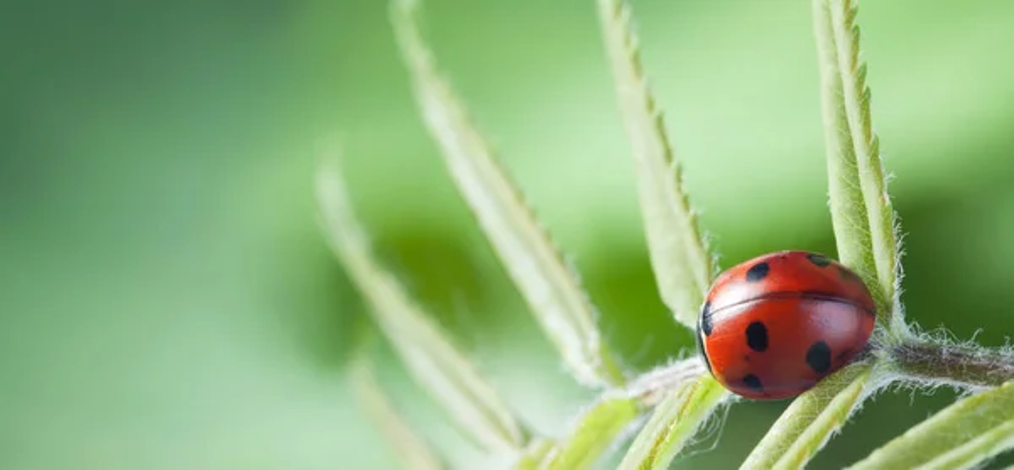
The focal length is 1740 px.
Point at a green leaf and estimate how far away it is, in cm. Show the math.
Location: (414, 330)
Edges: (316, 188), (506, 452)
Apparent size = √((506 - 316)² + (452 - 188)²) = 325 px
True size ≈ 1.4 cm
Distance = focal length × true size / apparent size = 1740 × 1.4 / 325 = 7.5 cm
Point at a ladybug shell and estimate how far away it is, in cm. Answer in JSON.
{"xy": [783, 323], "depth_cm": 6.3}
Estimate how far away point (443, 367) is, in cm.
7.2
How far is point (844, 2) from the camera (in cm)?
5.3
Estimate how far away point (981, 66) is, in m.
0.095
